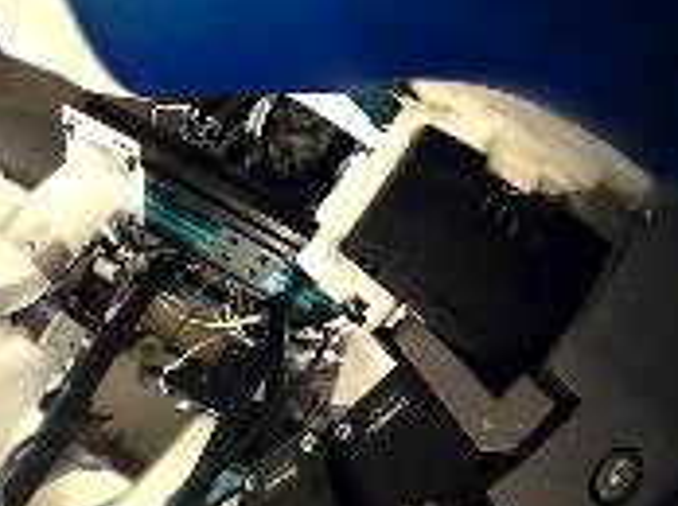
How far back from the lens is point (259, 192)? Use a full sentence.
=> Seen from the camera, point (259, 192) lies at a depth of 314 mm.
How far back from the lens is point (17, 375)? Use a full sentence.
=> Seen from the camera, point (17, 375) lies at a depth of 146 mm.
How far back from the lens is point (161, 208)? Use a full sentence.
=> Seen from the camera, point (161, 208) lies at a depth of 336 mm.
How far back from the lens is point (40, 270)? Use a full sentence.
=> Seen from the camera, point (40, 270) lies at a depth of 200 mm.
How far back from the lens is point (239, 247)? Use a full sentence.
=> Seen from the camera, point (239, 247) lies at a depth of 363 mm.
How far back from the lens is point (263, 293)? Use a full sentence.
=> Seen from the camera, point (263, 293) lies at a depth of 445 mm.
